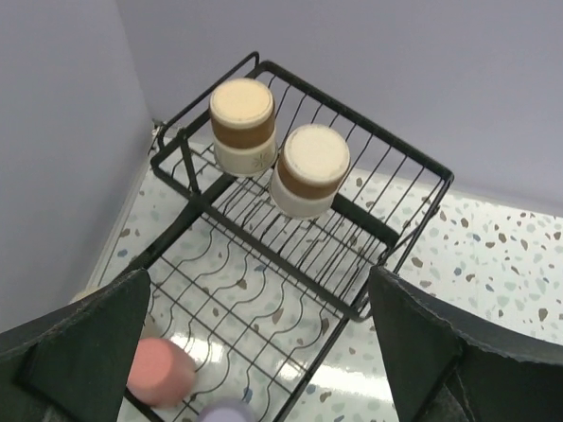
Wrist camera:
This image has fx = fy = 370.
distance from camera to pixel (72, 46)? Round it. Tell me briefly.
The distance from the camera to pixel (72, 46) is 44 cm.
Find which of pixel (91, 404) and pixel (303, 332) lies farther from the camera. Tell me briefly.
Of the pair pixel (91, 404) and pixel (303, 332), the one farther out is pixel (303, 332).
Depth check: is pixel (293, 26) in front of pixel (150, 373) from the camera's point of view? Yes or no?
no
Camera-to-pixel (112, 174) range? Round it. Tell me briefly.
From the lens, pixel (112, 174) is about 61 cm away.
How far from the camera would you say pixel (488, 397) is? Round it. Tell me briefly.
Pixel (488, 397) is at a depth of 7 cm.
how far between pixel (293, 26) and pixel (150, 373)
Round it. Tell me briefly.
Measured point to point, pixel (293, 26) and pixel (150, 373) are 46 cm apart.
